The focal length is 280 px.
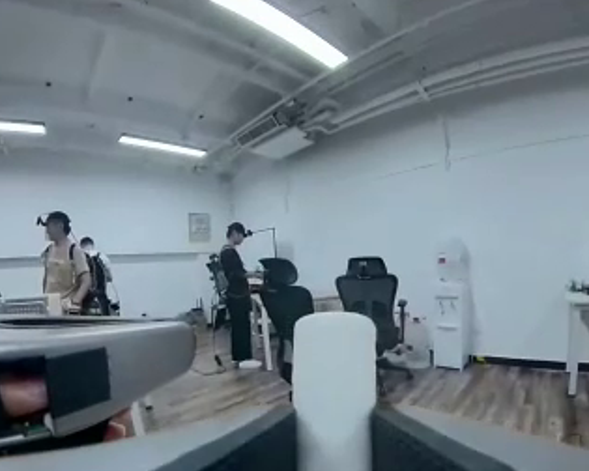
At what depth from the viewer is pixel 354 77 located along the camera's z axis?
3.067m

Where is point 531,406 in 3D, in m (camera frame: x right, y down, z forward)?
(1.659, 1.188, 1.361)

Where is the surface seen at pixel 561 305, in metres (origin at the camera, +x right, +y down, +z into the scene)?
(2.344, 0.566, 1.801)

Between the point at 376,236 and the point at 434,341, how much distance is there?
139.9cm

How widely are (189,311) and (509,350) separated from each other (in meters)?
5.118

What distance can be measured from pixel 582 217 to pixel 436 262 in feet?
4.694

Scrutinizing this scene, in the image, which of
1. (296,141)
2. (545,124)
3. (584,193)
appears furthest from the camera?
(296,141)

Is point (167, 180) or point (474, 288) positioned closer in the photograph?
point (474, 288)

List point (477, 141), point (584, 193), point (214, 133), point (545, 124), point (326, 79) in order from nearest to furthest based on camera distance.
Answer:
1. point (584, 193)
2. point (545, 124)
3. point (477, 141)
4. point (326, 79)
5. point (214, 133)

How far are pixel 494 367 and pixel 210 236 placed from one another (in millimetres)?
5133

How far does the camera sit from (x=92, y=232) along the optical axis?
427.8 centimetres

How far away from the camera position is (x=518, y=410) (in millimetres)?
1375

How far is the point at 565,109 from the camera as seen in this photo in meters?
1.851

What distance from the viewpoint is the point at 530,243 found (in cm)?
207.0

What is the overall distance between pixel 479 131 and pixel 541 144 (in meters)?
0.632

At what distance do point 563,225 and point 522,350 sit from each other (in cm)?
123.8

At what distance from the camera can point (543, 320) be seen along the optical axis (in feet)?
6.270

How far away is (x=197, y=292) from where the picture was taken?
533.8 centimetres

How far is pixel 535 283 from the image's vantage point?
199.8 centimetres

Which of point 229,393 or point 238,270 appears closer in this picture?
point 229,393

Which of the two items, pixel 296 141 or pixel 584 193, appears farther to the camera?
pixel 296 141

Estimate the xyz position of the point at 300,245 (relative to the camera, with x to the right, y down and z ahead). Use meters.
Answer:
(0.082, 0.154, 4.309)

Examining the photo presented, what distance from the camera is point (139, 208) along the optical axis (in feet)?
15.740
